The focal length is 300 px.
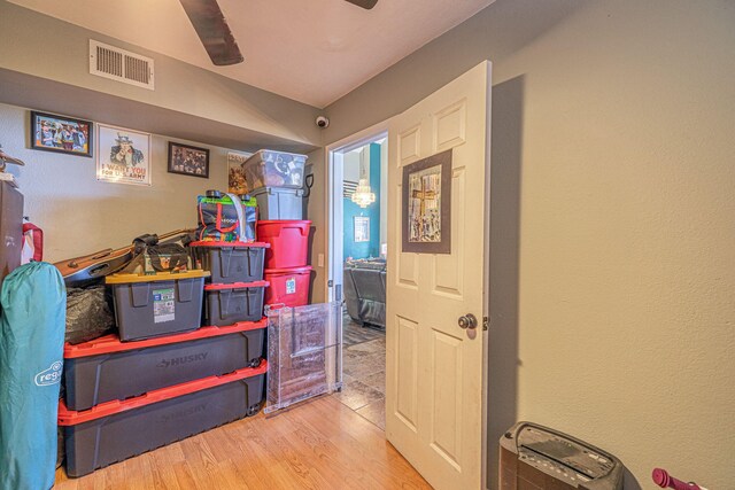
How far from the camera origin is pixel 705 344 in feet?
3.16

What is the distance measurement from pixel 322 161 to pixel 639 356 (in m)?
2.55

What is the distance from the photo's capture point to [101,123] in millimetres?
2182

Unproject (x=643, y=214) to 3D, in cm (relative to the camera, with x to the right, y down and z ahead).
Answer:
(100, -11, 108)

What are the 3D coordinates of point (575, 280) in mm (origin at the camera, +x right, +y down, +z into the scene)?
(877, 150, 1253)

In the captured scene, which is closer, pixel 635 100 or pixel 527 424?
pixel 635 100

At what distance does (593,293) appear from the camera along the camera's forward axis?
3.95 feet

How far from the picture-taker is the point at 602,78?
1185 millimetres

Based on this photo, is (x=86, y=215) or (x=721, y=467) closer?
(x=721, y=467)

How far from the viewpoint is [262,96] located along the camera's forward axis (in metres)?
2.44

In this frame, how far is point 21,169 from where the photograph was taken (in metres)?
1.93

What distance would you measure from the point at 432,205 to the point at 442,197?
0.08 m

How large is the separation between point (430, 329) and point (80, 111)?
2679mm

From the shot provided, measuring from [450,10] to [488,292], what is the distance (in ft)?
4.95

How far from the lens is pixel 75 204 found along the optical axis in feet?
6.97

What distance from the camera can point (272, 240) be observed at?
2.45m

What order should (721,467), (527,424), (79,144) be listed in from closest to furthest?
(721,467) < (527,424) < (79,144)

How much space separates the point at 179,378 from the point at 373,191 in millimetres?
6798

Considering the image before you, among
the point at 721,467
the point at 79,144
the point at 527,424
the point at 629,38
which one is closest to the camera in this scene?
the point at 721,467

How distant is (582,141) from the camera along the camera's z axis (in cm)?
124

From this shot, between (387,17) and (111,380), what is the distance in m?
2.60

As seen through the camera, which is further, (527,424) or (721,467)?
(527,424)

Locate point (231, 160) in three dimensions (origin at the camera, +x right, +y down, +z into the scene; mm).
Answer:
(-1287, -804, 2818)
